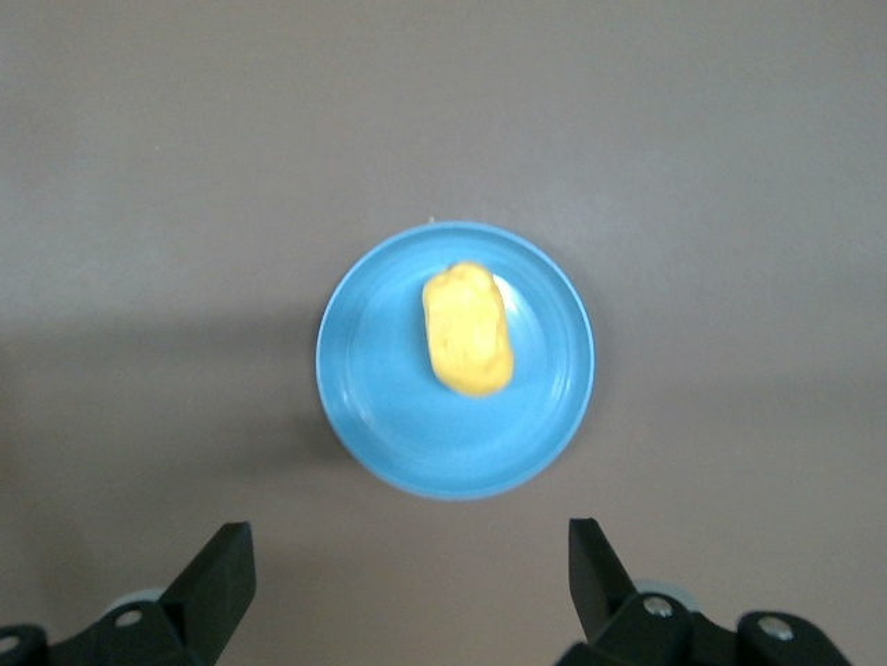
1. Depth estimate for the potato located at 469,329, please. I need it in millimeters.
around 360 mm
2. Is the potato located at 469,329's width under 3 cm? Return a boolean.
false
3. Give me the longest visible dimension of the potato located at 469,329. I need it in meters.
around 0.09 m
